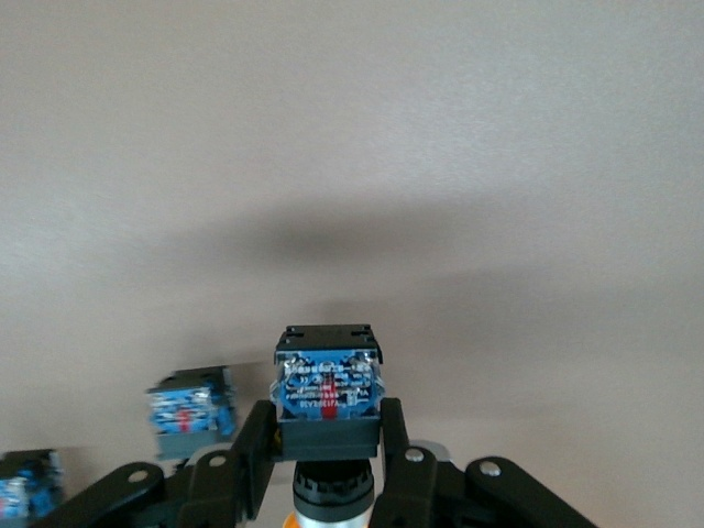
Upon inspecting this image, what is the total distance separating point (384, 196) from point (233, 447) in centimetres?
13.3

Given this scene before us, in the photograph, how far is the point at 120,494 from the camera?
100mm

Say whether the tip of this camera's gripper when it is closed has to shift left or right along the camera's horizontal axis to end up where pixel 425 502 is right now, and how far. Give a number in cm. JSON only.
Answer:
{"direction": "right", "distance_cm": 2.6}

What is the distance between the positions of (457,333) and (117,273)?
0.619ft

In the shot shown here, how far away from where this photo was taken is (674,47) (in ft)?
0.606

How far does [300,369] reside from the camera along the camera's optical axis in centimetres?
13.8

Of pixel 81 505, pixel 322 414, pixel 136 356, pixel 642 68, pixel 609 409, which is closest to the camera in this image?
pixel 81 505

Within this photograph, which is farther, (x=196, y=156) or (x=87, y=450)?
(x=87, y=450)

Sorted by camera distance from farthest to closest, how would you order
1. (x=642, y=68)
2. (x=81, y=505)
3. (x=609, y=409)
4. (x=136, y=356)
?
(x=136, y=356), (x=609, y=409), (x=642, y=68), (x=81, y=505)

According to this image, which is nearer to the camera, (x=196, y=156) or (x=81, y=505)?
(x=81, y=505)

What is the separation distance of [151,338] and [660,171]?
275 mm

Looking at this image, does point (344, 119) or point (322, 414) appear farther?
point (344, 119)

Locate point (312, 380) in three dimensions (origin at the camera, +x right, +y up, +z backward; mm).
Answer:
(-13, -37, -138)

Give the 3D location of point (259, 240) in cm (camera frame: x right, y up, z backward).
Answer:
(-5.0, 1.3, -22.4)

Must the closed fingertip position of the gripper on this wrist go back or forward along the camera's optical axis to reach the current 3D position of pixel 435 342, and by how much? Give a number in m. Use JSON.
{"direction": "forward", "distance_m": 0.059}

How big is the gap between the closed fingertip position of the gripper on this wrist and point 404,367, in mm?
74

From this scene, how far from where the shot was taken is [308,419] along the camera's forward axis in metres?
0.136

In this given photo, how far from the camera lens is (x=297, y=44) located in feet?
0.663

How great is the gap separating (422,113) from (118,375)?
8.83 inches

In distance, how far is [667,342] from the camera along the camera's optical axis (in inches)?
8.23

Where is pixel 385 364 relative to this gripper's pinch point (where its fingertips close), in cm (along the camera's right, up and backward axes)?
(2.7, 0.7, -6.4)

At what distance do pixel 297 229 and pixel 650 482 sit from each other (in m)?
0.229

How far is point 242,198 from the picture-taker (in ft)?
0.722

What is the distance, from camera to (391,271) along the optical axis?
0.717 feet

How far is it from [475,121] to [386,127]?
4.2 cm

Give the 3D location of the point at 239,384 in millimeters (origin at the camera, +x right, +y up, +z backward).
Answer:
(-66, -68, -242)

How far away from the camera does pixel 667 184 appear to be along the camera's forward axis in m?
0.195
